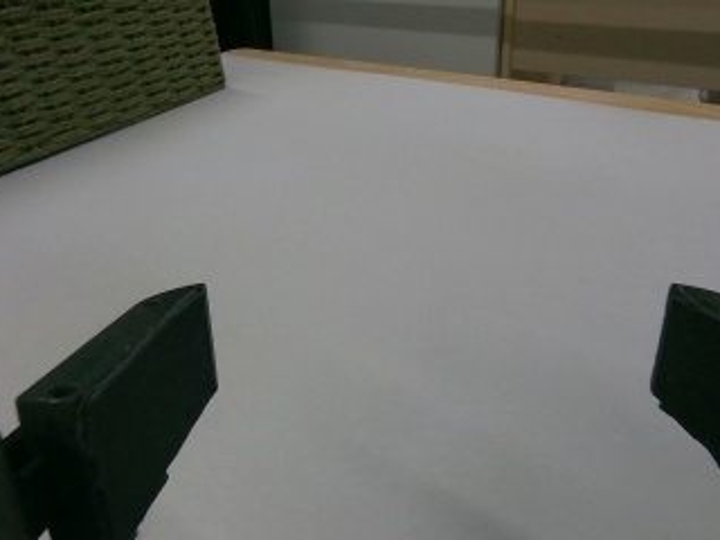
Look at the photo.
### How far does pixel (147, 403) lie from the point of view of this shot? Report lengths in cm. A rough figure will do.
7 centimetres

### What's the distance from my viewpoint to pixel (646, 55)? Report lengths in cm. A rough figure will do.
121 centimetres

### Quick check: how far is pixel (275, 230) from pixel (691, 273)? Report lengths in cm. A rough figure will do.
21 centimetres

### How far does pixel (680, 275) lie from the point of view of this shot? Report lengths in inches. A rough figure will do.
8 inches

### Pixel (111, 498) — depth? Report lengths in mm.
63 millimetres

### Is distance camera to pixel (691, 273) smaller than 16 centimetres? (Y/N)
N

